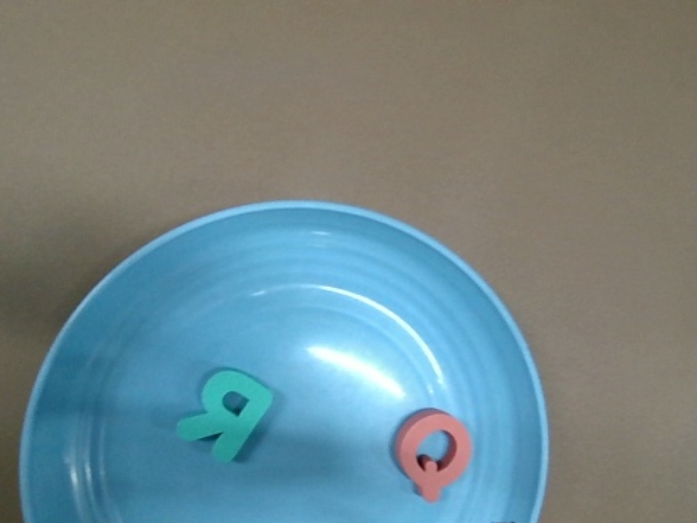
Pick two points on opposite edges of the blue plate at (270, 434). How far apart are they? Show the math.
True span ≈ 19.3 cm
Edge pixels: (22, 434), (546, 434)
Span in pixels = 546 - 22 = 524 px
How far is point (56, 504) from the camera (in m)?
0.19
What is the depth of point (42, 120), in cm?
20.2
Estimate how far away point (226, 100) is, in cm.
21.3
